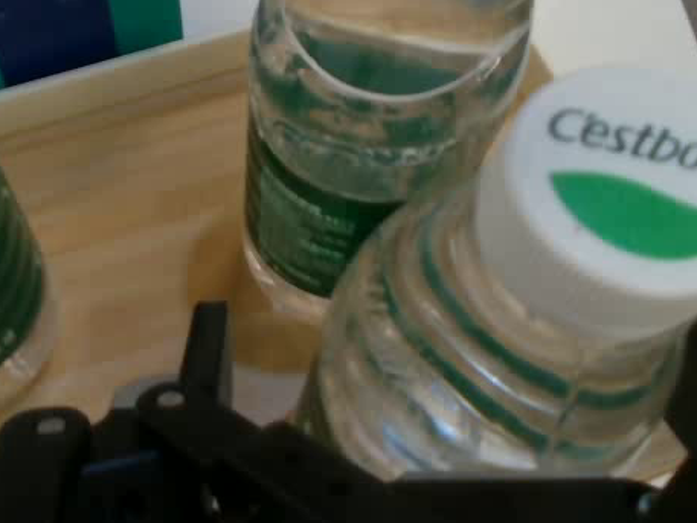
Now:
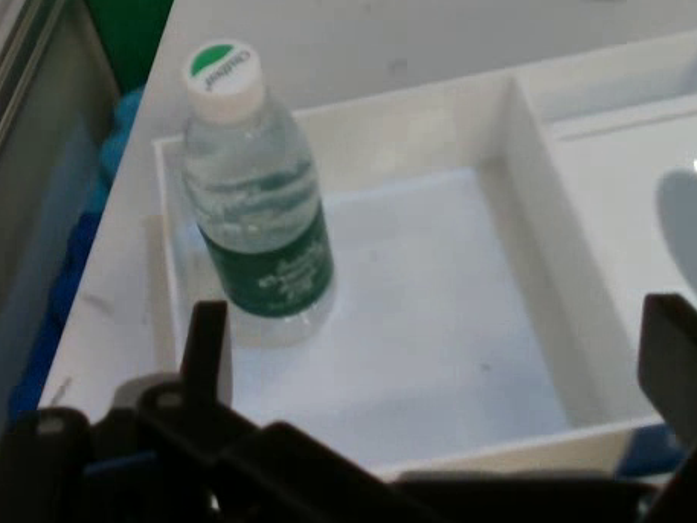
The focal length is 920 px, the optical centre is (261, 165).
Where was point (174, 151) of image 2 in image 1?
out of view
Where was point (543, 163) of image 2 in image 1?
out of view
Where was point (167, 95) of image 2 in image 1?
out of view
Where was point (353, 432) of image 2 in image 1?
out of view
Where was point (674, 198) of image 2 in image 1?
out of view
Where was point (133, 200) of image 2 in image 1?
out of view
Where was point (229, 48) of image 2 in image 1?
out of view
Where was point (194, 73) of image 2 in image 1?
out of view
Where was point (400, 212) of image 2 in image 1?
out of view
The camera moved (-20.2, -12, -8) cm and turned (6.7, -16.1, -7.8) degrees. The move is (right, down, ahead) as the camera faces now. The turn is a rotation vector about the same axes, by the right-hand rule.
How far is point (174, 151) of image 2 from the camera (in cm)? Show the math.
Same point in image 1: out of view, so can't triangulate
Depth by eye ≈ 48.8 cm
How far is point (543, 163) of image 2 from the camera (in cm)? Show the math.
Same point in image 1: out of view, so can't triangulate
Depth by eye ≈ 46.0 cm
